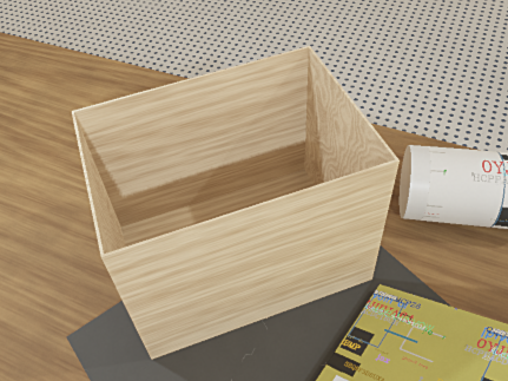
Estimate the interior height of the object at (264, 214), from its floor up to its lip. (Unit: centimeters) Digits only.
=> 14
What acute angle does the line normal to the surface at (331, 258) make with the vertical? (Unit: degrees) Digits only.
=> 90
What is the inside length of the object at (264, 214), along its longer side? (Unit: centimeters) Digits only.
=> 18
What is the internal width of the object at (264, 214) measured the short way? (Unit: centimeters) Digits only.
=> 13
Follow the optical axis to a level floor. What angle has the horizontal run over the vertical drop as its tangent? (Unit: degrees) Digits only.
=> 40
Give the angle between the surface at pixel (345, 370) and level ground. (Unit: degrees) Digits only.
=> 23
